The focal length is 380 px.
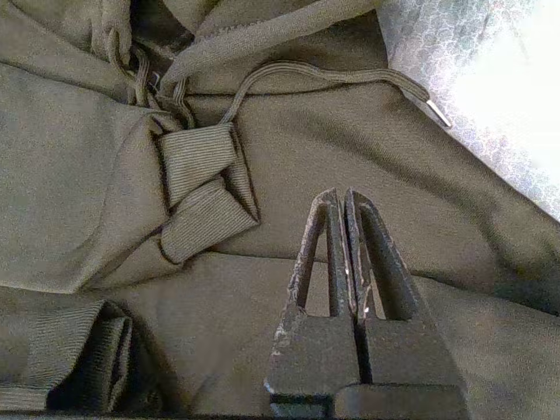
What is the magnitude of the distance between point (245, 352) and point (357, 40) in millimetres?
202

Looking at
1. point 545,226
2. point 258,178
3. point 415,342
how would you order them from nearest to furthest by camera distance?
point 415,342, point 545,226, point 258,178

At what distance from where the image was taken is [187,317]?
262 millimetres

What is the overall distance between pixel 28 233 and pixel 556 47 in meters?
0.357

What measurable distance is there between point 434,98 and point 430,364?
0.165 meters

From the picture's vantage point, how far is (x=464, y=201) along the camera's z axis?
0.605ft

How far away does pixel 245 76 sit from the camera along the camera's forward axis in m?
0.213

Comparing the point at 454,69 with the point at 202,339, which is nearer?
the point at 454,69

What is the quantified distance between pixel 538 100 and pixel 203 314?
0.235 meters

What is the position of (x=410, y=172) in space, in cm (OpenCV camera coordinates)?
(6.8, -2.0, 19.0)

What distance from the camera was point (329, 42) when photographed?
0.192 m

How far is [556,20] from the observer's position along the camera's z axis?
171 millimetres

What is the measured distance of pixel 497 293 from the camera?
0.629 feet

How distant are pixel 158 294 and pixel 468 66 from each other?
0.240 metres

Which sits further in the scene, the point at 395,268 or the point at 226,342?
the point at 226,342

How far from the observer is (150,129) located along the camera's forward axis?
0.758 feet

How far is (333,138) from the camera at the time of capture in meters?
0.205

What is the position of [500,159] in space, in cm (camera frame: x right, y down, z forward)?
(11.8, -2.7, 19.0)

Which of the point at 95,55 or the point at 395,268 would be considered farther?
the point at 95,55

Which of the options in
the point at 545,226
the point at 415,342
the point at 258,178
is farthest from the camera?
the point at 258,178

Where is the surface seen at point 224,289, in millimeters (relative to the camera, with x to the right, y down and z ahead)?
(-36, 52, 249)

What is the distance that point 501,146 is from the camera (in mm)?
188

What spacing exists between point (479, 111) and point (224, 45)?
0.442 ft
